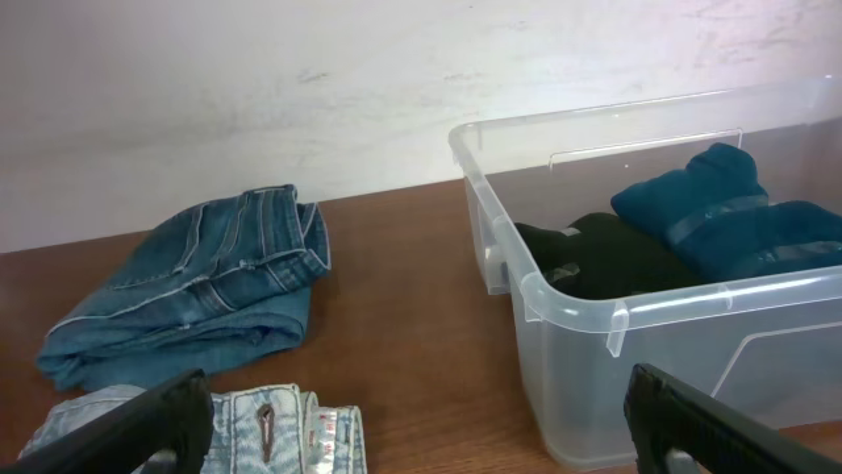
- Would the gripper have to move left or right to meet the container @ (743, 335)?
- Right
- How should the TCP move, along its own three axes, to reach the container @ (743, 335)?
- Right by 14.4 cm, then down by 4.9 cm, then forward by 7.9 cm
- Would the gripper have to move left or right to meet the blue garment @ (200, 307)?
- Left
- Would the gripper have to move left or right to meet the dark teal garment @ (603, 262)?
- Right
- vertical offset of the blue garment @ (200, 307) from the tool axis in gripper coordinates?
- Down by 12.8 cm
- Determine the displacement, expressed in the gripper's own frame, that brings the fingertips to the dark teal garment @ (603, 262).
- Right by 13.2 cm, then down by 8.0 cm, then forward by 20.0 cm
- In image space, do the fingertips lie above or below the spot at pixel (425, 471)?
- Above
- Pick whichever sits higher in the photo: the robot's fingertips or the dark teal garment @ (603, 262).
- The dark teal garment @ (603, 262)
